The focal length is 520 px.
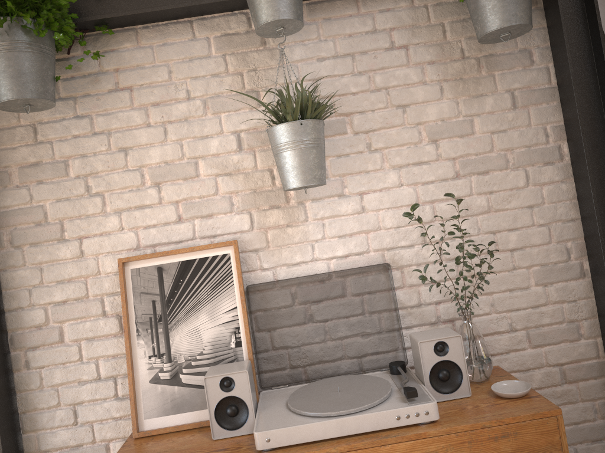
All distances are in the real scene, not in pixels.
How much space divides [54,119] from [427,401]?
5.06ft

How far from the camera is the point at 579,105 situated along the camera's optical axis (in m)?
1.80

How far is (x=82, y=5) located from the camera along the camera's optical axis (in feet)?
5.99

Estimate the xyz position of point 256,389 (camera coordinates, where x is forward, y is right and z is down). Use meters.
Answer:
(1.69, -0.15, 0.60)

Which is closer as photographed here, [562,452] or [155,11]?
[562,452]

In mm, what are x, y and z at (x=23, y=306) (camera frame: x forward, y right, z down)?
(1823, -970, 356)

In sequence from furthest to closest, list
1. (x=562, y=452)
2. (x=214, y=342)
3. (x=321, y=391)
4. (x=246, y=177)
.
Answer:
(x=246, y=177)
(x=214, y=342)
(x=321, y=391)
(x=562, y=452)

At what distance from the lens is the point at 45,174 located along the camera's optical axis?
184 cm

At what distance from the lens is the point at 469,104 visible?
1887 millimetres

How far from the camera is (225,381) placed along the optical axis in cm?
157

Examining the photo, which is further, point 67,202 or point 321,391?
point 67,202

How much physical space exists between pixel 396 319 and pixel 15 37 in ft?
5.00

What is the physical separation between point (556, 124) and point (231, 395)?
4.79 feet

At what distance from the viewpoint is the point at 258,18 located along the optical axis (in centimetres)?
165

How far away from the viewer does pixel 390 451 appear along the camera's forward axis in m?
1.38

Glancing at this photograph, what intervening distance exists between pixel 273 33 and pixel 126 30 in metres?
0.55

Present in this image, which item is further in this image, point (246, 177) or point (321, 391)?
point (246, 177)

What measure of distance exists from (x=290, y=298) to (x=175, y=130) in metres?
0.72

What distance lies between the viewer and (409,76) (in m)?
1.89

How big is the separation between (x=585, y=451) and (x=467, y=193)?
1.00 m

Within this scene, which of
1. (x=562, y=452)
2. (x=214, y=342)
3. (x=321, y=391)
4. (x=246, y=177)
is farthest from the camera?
(x=246, y=177)

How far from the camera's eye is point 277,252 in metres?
1.85

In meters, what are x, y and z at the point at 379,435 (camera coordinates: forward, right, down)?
(1.41, 0.21, 0.62)
